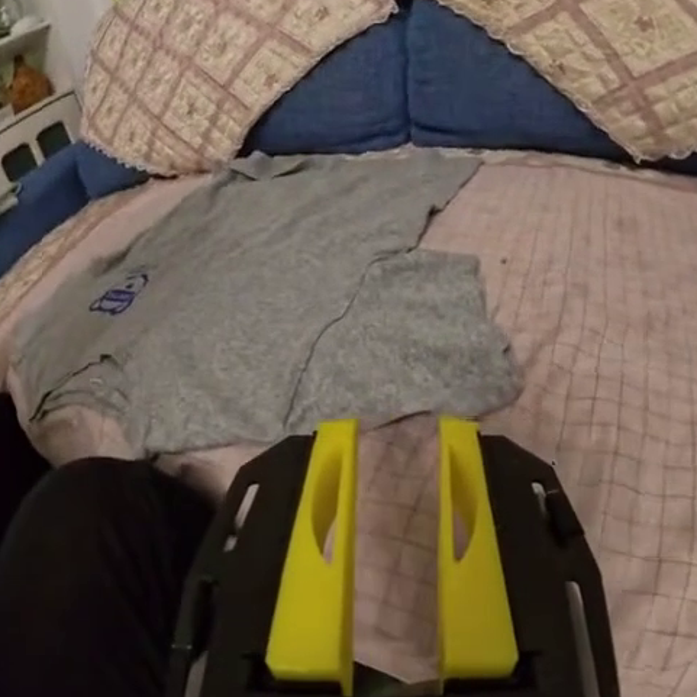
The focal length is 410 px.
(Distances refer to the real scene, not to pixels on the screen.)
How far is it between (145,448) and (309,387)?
15.6cm

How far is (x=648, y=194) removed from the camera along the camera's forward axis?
0.445 meters

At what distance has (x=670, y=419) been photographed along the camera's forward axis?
217mm

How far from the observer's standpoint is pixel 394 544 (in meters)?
0.223

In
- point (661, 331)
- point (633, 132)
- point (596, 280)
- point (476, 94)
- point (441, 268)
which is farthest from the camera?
point (476, 94)

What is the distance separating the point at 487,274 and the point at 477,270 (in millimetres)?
12

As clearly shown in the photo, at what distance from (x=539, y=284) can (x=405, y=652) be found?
31.7 centimetres

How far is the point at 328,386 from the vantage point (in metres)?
0.312

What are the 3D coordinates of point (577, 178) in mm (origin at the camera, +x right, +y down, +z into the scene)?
(309, -256, 502)

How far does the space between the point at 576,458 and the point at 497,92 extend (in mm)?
600

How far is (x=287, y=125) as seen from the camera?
78.2 cm

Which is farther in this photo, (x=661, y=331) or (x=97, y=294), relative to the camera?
(x=97, y=294)

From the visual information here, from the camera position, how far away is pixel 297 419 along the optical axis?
297 mm

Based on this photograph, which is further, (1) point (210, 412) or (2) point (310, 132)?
(2) point (310, 132)

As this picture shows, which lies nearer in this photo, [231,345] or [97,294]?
[231,345]

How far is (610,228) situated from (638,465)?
12.29 inches

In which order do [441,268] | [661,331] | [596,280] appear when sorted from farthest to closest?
[441,268] → [596,280] → [661,331]

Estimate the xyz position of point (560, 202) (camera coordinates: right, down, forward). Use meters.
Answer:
(0.255, -0.196, 0.458)

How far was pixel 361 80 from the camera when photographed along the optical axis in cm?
69.8

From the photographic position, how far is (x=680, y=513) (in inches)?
6.79

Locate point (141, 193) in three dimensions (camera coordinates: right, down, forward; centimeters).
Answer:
(-54.2, -41.5, 98.4)

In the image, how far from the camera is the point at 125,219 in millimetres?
842

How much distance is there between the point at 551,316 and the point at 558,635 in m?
0.300
